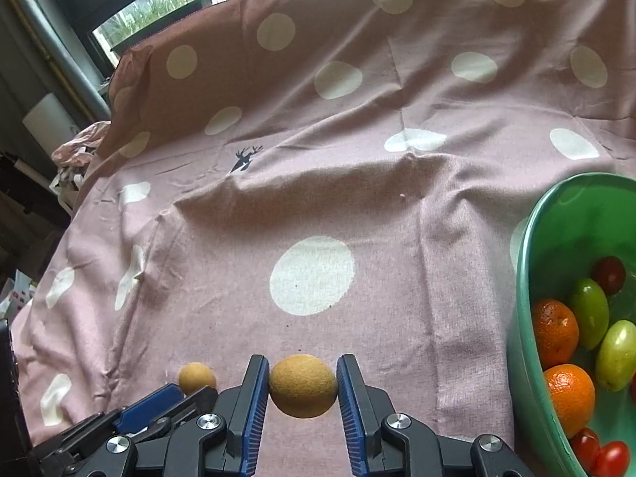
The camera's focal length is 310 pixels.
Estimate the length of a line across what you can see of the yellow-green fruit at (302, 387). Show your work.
Actual span ≈ 2.6 cm
Edge pixels: (302, 353), (302, 418)
Span in the image = 418 - 353 = 65 px
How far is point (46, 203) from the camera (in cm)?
96.4
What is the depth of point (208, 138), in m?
0.43
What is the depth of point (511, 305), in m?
0.16
